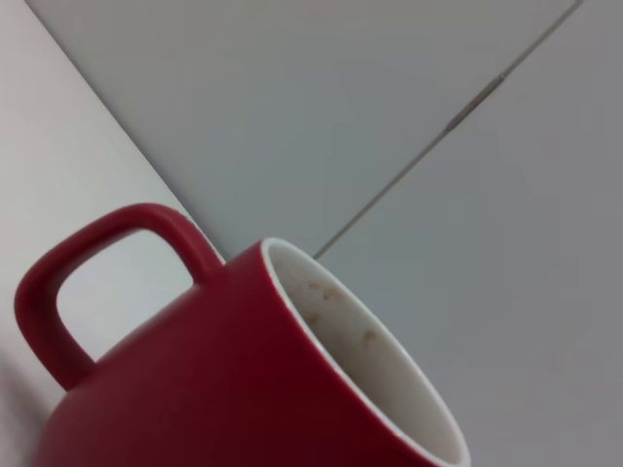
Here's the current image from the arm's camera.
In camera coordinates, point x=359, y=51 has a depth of seventeen inches.
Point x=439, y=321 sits sixteen inches from the camera.
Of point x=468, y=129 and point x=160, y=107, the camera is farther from point x=160, y=107.
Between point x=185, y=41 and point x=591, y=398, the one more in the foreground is point x=591, y=398.
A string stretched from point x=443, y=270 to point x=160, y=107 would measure ten inches.
